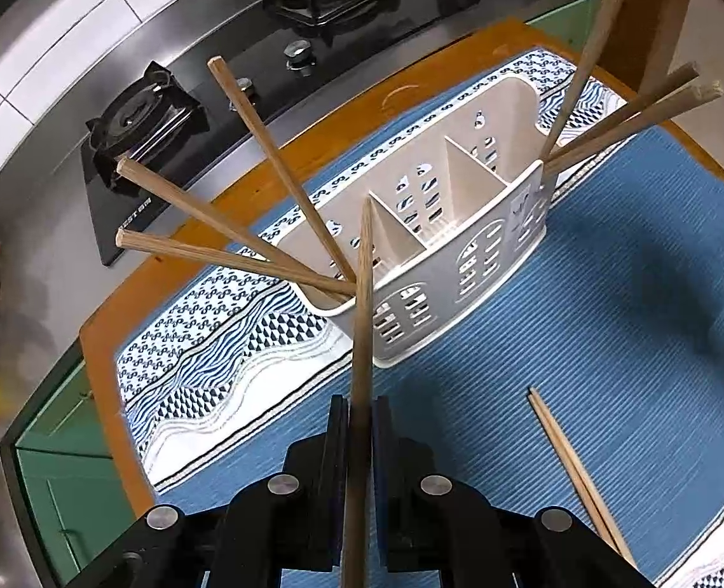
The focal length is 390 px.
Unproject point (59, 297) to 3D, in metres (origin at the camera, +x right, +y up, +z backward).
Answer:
(-0.496, -0.001, -0.503)

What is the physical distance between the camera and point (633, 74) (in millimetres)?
700

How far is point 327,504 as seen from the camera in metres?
0.074

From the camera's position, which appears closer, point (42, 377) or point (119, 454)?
point (119, 454)

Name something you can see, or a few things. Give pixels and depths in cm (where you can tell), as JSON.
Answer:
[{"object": "wooden table", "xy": [102, 356], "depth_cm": 41.3}, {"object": "gas hob", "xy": [255, 82], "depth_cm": 54.5}, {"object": "blue mat", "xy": [642, 342], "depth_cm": 26.5}, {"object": "white slotted utensil caddy", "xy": [458, 241], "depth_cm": 19.2}, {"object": "chopstick", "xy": [360, 356]}]

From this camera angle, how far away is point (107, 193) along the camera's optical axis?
0.544m

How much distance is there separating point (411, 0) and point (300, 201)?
1.969 ft

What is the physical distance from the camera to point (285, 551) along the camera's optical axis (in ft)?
0.207

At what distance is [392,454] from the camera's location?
89 mm

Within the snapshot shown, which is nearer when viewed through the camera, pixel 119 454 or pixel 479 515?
pixel 479 515

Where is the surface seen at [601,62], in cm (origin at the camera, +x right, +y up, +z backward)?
(60.8, 59.9, -73.5)

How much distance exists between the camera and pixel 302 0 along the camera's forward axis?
547mm

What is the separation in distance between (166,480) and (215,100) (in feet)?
1.839

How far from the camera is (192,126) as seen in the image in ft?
1.798

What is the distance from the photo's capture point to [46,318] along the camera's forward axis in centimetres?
49.8

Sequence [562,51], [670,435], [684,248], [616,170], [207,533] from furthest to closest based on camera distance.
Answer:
[562,51] > [616,170] > [684,248] > [670,435] > [207,533]

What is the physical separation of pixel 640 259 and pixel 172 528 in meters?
0.376

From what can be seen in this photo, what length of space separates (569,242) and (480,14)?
453 millimetres
